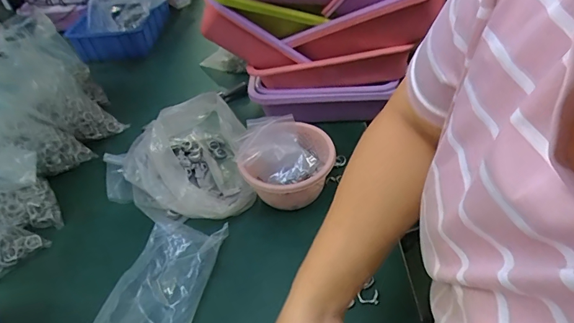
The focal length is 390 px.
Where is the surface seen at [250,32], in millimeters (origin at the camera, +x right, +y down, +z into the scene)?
(-58, -207, 631)

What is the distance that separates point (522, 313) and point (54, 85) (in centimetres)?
79.7

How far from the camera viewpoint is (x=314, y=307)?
327mm

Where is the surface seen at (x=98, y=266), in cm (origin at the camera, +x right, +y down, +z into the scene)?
(-29.2, 16.2, 60.8)

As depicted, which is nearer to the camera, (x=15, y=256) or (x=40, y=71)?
(x=15, y=256)

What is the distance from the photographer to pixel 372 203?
0.34m

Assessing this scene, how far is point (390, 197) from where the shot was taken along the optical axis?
1.101 ft

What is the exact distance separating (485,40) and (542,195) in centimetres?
9.1

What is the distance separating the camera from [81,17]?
3.351 feet

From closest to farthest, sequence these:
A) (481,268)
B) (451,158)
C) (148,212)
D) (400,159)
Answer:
(481,268) < (451,158) < (400,159) < (148,212)

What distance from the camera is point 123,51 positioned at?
993 millimetres

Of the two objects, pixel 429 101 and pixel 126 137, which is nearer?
pixel 429 101

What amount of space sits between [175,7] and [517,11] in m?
1.00

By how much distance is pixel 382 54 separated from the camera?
628mm

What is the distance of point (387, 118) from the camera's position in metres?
0.35

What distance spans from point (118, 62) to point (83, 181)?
37.9 cm

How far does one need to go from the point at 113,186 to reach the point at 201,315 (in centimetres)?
31.9

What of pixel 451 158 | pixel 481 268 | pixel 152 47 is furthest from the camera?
pixel 152 47

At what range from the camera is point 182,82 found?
3.739 feet

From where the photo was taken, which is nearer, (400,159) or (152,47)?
(400,159)

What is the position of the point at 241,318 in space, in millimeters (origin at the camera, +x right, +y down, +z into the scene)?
(-60, 207, 516)

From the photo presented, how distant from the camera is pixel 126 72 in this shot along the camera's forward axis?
39.44 inches

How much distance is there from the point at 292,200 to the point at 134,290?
245mm
